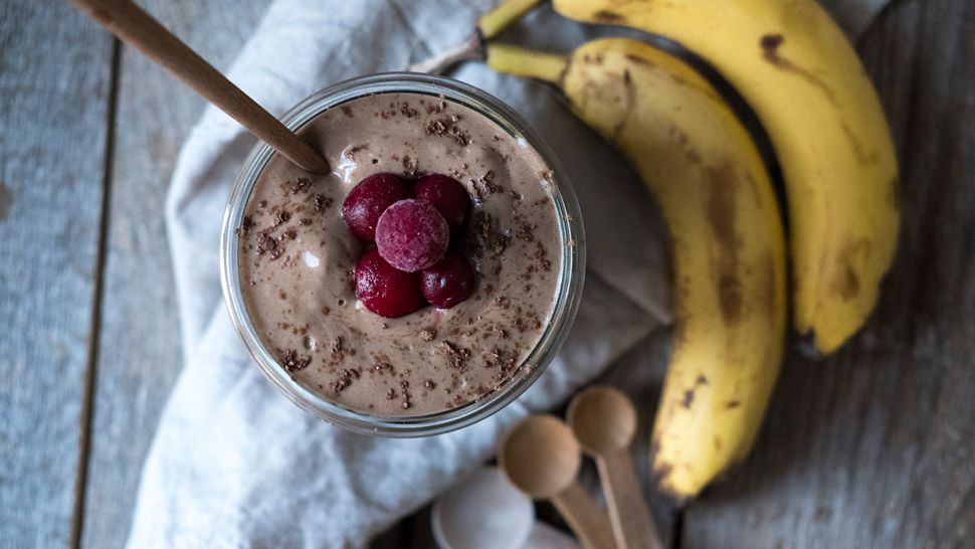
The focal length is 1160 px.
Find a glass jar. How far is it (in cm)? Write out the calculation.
Position in the image: (564, 284)
Edges: (380, 75), (440, 431)
Size in pixels = √((440 - 380)² + (431 - 75)²) = 361 px
Actual size ≈ 9.7 cm
Depth = focal length × actual size / size in pixels = 1160 × 9.7 / 361 = 31.2 cm
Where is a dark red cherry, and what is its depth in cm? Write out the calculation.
Position in the image: (386, 287)
Edges: (356, 263), (416, 310)
Size in pixels = √((416 - 356)² + (310 - 263)²) = 76 px
Actual size ≈ 1.9 cm
Depth = focal length × actual size / size in pixels = 1160 × 1.9 / 76 = 29.0 cm
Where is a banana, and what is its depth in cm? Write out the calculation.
Position in the image: (701, 243)
Edges: (632, 42), (749, 448)
Size in pixels = √((749 - 632)² + (448 - 42)²) = 423 px
Actual size ≈ 13.3 cm
Depth = focal length × actual size / size in pixels = 1160 × 13.3 / 423 = 36.5 cm
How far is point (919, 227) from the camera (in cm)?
40.0
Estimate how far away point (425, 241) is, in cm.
27.4
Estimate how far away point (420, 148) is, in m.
0.31
